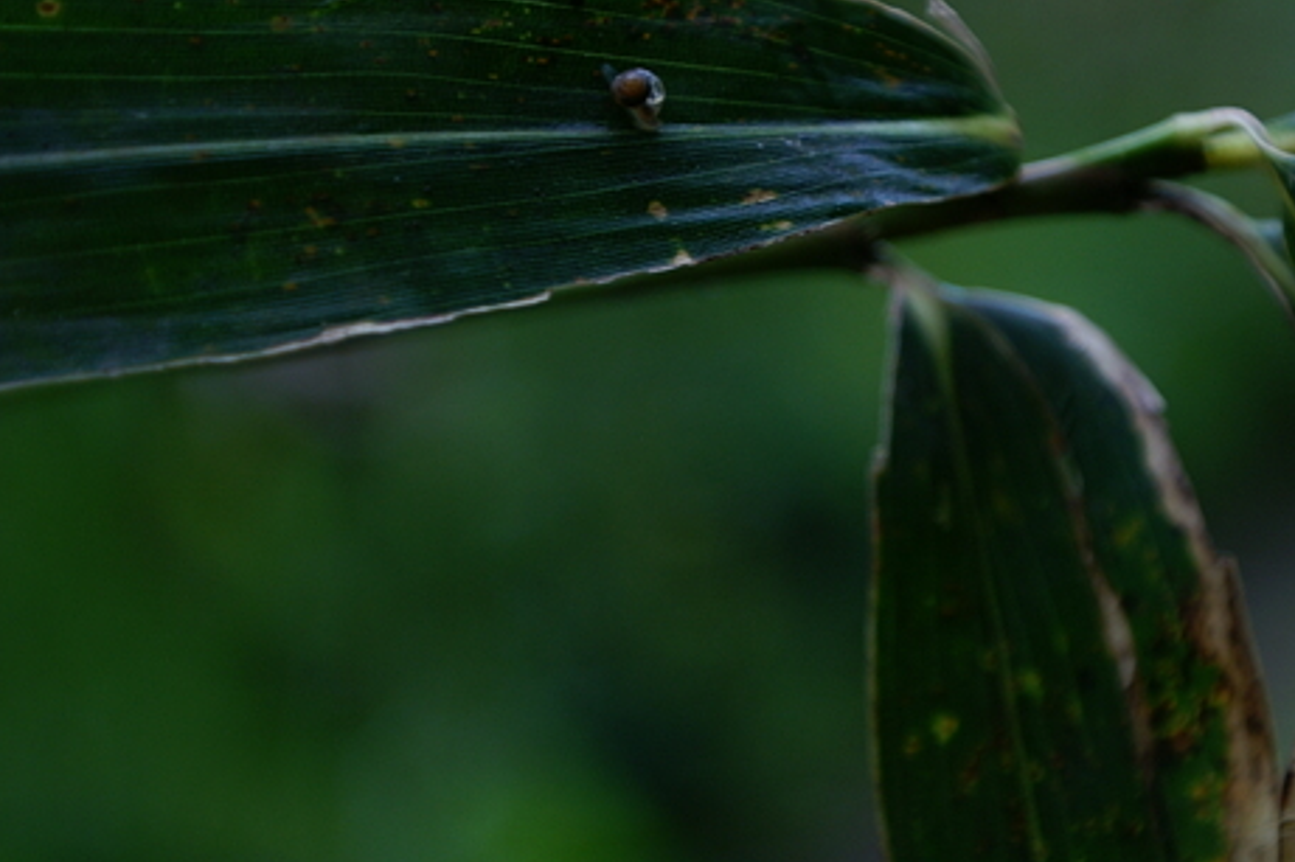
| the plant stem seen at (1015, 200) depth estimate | 10.6 centimeters |
